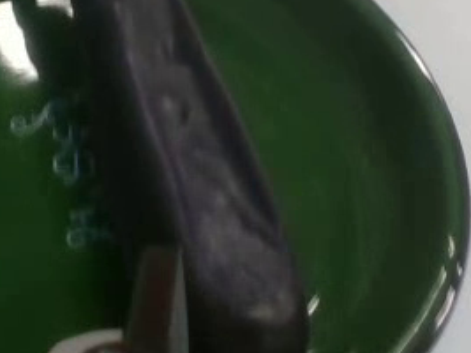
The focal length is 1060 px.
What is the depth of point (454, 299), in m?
0.301
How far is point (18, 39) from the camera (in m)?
0.358
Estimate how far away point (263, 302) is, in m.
0.272
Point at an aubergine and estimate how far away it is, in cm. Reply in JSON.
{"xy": [184, 179], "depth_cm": 29.2}
